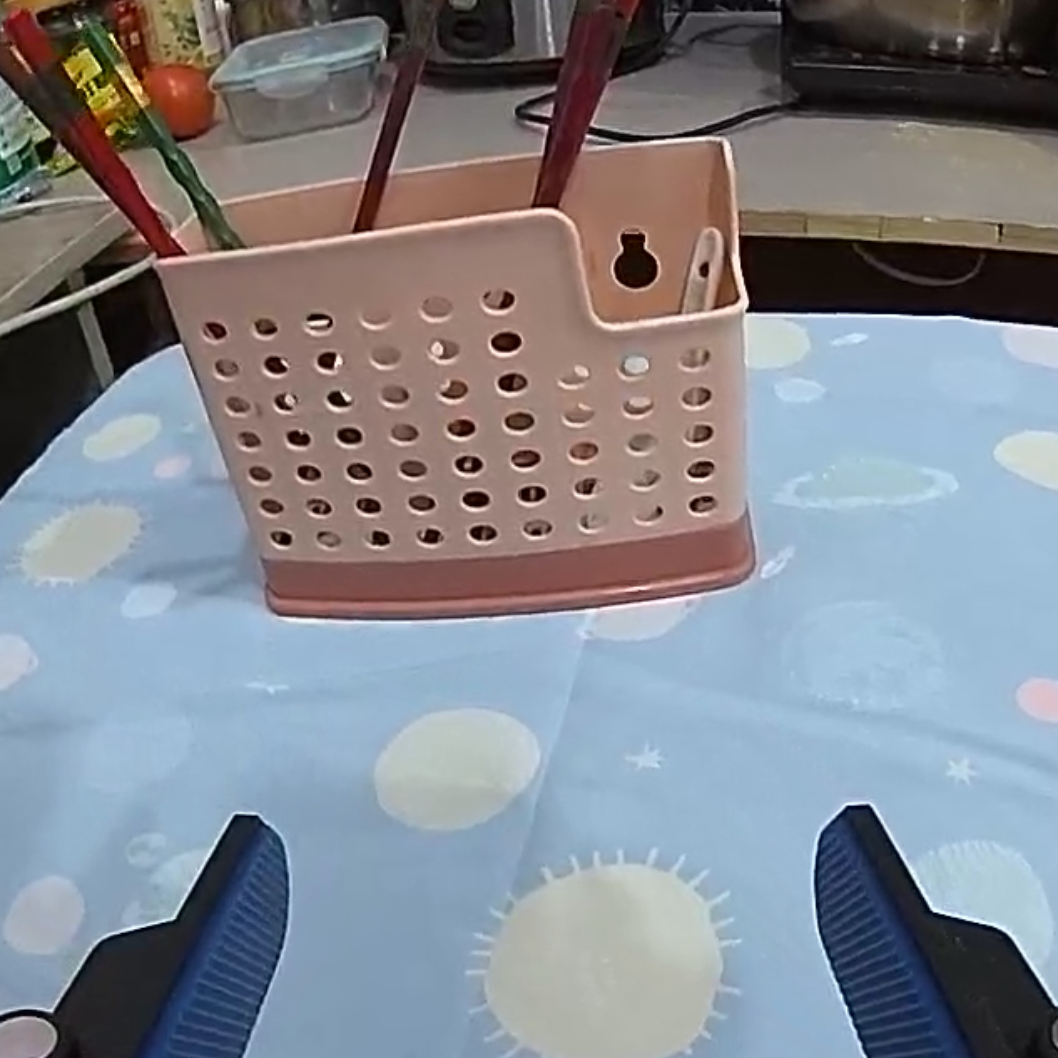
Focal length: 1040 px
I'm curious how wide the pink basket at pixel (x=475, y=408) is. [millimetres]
approximately 179 mm
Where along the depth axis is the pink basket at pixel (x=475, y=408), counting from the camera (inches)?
approximately 12.8 in
